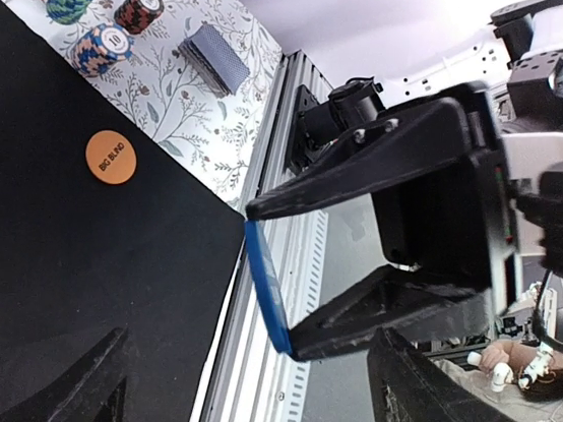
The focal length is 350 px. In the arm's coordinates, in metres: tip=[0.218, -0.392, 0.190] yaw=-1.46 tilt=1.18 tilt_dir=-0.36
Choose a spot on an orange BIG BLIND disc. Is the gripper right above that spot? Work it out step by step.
Orange BIG BLIND disc: pixel (110, 153)
Spot straight below the gripper: (63, 334)
Offset right in the image ≈ 0.010 m
Offset up in the image ≈ 0.154 m
Image right, in the arm's axes = (cos(yaw), sin(yaw)) = (cos(-1.46), sin(-1.46)) = (0.111, -0.994)
Image up, in the arm's axes = (-sin(yaw), cos(yaw)) = (0.994, 0.111)
Move = offset right * image right + offset up * image up = 0.010 * (0.111, -0.994) + 0.154 * (0.994, 0.111) = (0.154, 0.007) m
New position = tip + move = (0.218, -0.392) + (0.154, 0.007) = (0.372, -0.385) m
Distance to move = sqrt(0.154^2 + 0.007^2) = 0.154 m
Lined up (within 0.02 m)? 0.154 >= 0.02, so no
